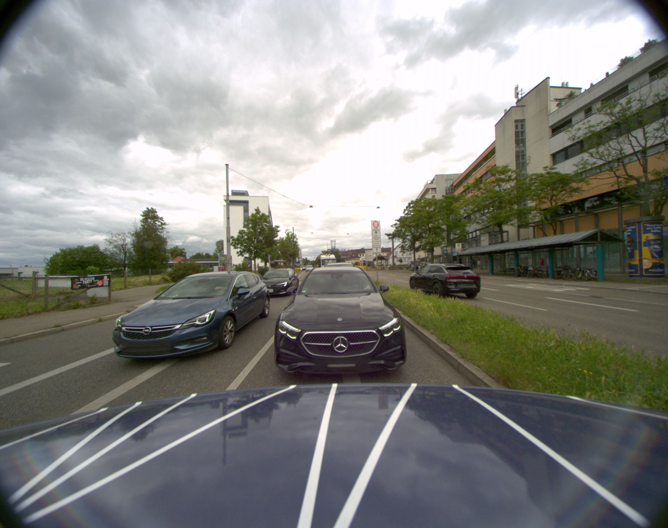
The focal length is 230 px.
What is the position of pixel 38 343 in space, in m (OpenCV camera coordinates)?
(-7.26, 1.86, 5.73)

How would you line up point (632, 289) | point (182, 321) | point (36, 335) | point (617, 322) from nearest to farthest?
1. point (182, 321)
2. point (36, 335)
3. point (617, 322)
4. point (632, 289)

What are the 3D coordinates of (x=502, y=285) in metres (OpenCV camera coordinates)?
(12.70, 1.46, 17.79)

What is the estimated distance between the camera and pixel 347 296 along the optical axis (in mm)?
5263

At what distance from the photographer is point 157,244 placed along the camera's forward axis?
1898 inches

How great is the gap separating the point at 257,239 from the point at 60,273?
106 ft

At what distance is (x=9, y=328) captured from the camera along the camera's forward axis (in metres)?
6.68

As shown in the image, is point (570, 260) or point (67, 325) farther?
point (570, 260)

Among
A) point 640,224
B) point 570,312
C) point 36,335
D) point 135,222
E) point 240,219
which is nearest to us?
point 36,335

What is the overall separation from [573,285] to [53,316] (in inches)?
1066

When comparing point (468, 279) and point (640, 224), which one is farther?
point (640, 224)

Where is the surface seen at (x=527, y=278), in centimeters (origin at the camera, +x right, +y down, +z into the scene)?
(1708, 102, 2079)

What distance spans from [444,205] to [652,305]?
3003 centimetres

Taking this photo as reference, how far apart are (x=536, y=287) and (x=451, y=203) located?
81.6 feet

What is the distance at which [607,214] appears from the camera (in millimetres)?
23645

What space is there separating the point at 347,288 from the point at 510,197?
28658 mm

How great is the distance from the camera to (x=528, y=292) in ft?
45.7

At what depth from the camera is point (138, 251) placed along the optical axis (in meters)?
47.1

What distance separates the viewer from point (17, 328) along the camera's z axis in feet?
21.9

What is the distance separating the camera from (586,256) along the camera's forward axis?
25.6m

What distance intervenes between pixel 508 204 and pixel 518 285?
1308 cm

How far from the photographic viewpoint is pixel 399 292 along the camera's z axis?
10016 mm

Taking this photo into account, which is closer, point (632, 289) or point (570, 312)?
point (570, 312)
